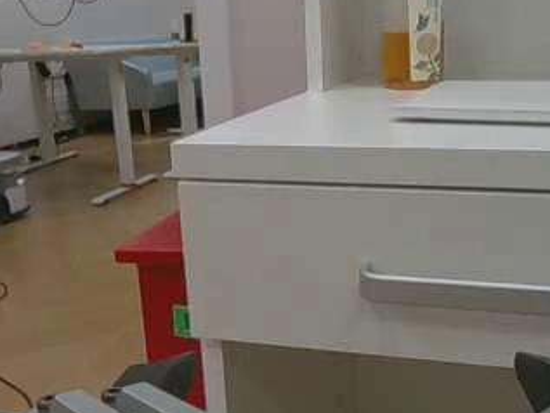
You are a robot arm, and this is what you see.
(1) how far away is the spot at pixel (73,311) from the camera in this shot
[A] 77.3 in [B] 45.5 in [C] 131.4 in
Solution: A
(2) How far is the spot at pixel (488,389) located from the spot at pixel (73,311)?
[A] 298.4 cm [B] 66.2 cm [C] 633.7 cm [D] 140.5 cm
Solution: D
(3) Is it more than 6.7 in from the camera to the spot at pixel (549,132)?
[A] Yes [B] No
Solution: A
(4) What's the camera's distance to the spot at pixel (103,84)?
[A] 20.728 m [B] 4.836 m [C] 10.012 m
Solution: B
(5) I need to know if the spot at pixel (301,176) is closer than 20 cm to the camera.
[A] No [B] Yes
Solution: A
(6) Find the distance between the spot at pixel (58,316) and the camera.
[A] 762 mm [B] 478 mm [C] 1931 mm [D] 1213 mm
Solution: C
